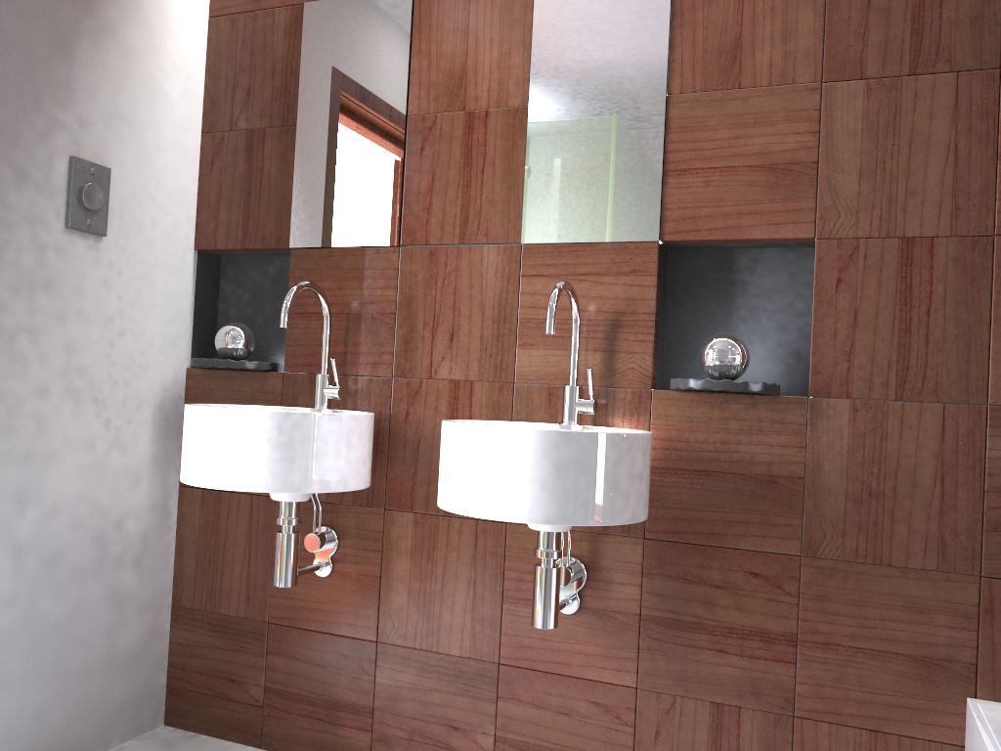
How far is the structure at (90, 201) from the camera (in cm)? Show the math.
Edges: (90, 161), (85, 231)
Physical span ≈ 16.3 cm
Apparent span = √((90 - 85)² + (231 - 161)²) = 70 px
Focal length ≈ 870 px
Distance = focal length × physical span / apparent span = 870 × 16.3 / 70 = 202.6 cm
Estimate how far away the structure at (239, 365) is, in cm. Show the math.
Edges: (190, 362), (277, 366)
Physical span ≈ 22.9 cm
Apparent span = √((277 - 190)² + (366 - 362)²) = 87 px
Distance = focal length × physical span / apparent span = 870 × 22.9 / 87 = 229.0 cm
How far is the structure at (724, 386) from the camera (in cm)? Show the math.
Edges: (669, 383), (779, 388)
Physical span ≈ 22.9 cm
Apparent span = √((779 - 669)² + (388 - 383)²) = 110 px
Distance = focal length × physical span / apparent span = 870 × 22.9 / 110 = 181.1 cm
